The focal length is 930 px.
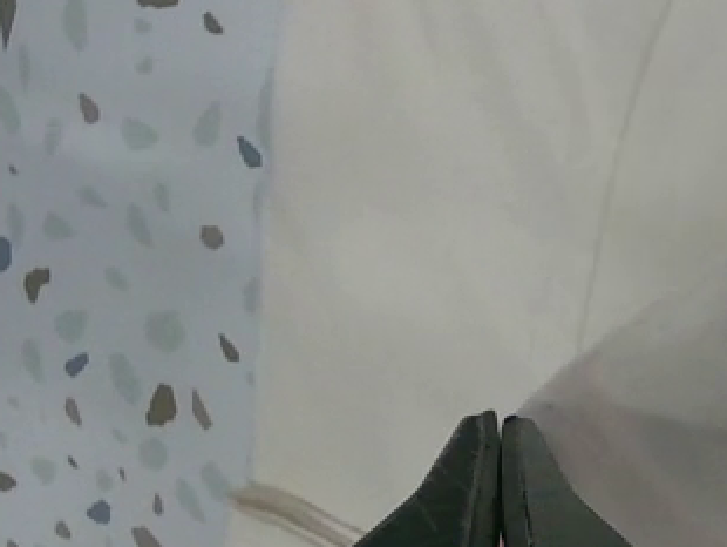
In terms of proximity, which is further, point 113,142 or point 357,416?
point 113,142

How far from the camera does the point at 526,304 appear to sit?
22.6cm

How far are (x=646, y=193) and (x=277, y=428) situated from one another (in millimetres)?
143

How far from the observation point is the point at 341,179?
0.258 meters

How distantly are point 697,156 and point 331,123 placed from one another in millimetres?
103

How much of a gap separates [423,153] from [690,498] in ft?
0.353

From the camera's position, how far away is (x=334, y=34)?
25.1 centimetres

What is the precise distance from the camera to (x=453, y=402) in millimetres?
246

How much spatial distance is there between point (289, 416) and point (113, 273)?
86 mm

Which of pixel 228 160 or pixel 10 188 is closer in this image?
pixel 228 160

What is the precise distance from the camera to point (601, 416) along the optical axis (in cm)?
21.2

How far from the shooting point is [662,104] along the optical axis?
7.70 inches

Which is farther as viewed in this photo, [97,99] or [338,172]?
[97,99]

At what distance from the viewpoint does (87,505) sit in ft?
1.202

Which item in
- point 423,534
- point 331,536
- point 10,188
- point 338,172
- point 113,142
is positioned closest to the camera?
point 423,534

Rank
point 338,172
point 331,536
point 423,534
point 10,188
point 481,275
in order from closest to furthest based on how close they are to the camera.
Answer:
point 423,534
point 481,275
point 338,172
point 331,536
point 10,188

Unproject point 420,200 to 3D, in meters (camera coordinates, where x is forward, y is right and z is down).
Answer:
(0.241, 0.015, -0.019)

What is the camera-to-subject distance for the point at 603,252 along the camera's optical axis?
8.26 inches

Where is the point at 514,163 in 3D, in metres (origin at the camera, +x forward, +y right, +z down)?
(0.222, 0.036, -0.026)

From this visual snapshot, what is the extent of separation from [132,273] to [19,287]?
0.224ft

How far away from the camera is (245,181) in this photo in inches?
11.08

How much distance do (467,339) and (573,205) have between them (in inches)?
1.86

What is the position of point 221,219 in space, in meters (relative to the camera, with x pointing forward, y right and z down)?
(0.291, -0.042, -0.016)
